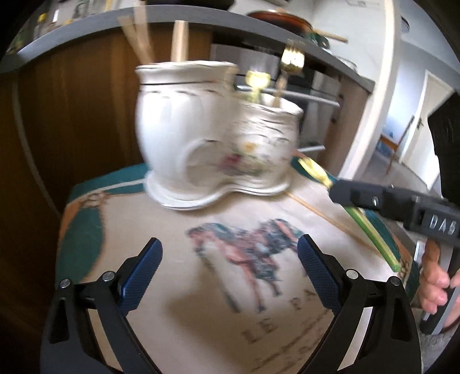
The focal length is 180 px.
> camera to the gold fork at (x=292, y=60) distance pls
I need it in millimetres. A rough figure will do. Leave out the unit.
185
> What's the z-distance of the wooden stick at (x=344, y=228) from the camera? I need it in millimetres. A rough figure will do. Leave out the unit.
197
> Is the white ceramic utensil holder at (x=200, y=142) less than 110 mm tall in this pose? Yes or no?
No
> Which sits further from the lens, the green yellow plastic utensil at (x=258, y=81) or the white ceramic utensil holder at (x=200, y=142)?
green yellow plastic utensil
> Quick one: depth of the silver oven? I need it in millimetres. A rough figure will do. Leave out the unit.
536
